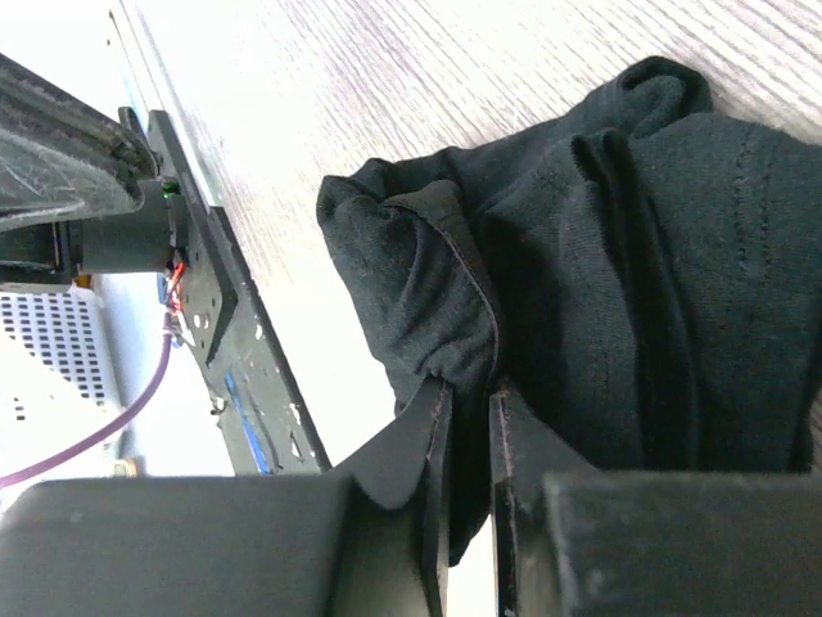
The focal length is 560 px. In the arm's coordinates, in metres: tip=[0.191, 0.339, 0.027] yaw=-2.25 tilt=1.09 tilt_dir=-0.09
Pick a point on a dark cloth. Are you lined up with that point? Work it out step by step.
Dark cloth: pixel (629, 257)
Where the gripper would land, going straight down: (470, 382)
Error right in the picture: about 0.053 m
Error up in the picture: about 0.030 m
Picture right, in the arm's axes = (cos(yaw), sin(yaw)) = (cos(-2.25), sin(-2.25)) = (-0.628, -0.778)
Picture up, in the arm's axes = (-sin(yaw), cos(yaw)) = (0.778, -0.628)
Move = error right * picture right + error up * picture up = 0.053 * (-0.628, -0.778) + 0.030 * (0.778, -0.628) = (-0.010, -0.060) m
New position = tip + move = (0.191, 0.339) + (-0.010, -0.060) = (0.181, 0.279) m
Distance to move = sqrt((-0.010)^2 + (-0.060)^2) = 0.061 m
Lined up (within 0.02 m)? 0.061 >= 0.02, so no
